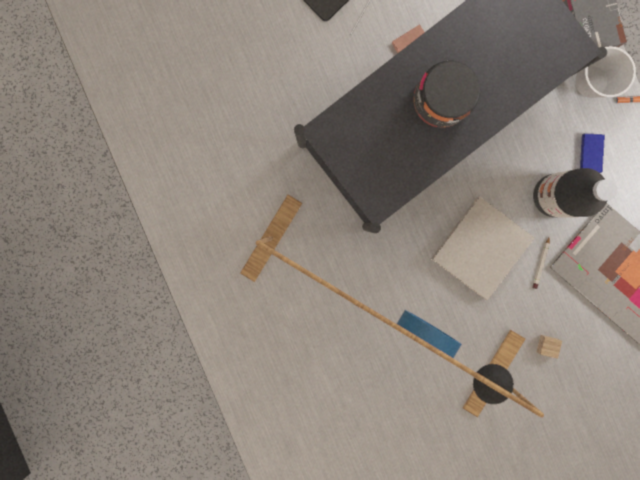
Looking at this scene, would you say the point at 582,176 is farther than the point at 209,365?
No

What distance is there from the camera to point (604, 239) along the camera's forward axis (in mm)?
1642

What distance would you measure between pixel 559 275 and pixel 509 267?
9.8 centimetres

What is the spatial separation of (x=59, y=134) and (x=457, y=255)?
49.94 inches

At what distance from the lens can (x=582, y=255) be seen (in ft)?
5.387

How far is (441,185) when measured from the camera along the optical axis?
165.3cm

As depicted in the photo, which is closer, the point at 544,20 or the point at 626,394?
the point at 544,20

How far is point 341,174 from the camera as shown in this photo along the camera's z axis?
1399 mm

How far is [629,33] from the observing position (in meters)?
2.457

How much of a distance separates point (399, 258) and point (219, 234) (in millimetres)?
315

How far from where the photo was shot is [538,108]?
5.414ft

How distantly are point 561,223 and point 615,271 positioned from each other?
0.403 ft

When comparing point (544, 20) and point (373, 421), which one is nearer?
point (544, 20)

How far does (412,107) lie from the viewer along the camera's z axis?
1397 mm

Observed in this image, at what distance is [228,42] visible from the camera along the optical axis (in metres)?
1.648

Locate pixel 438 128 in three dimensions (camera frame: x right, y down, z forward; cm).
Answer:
(17.4, -16.3, 139.8)

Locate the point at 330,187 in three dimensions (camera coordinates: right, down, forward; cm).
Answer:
(1.8, -9.1, 165.3)
